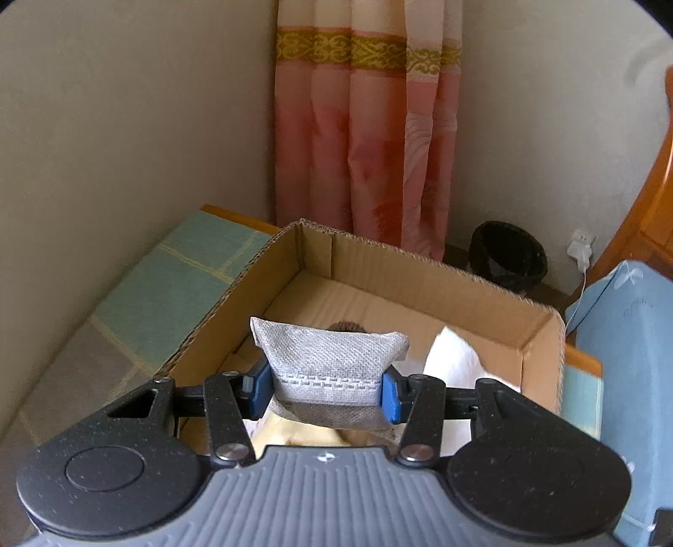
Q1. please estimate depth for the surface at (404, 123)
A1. 0.475 meters.

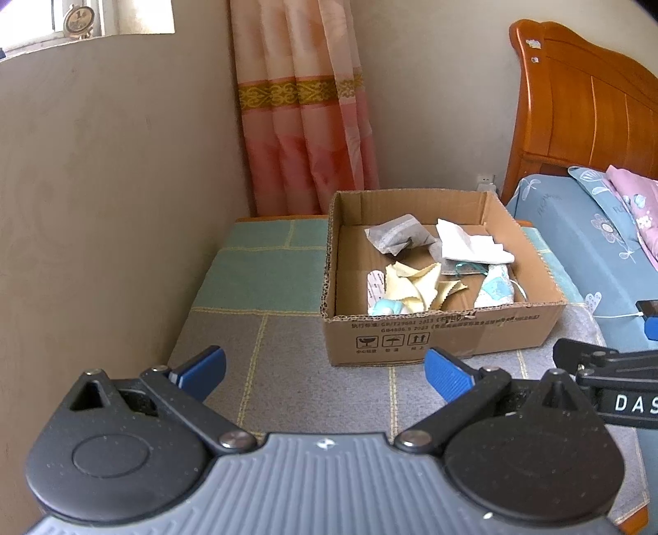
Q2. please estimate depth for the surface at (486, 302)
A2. 0.311 meters.

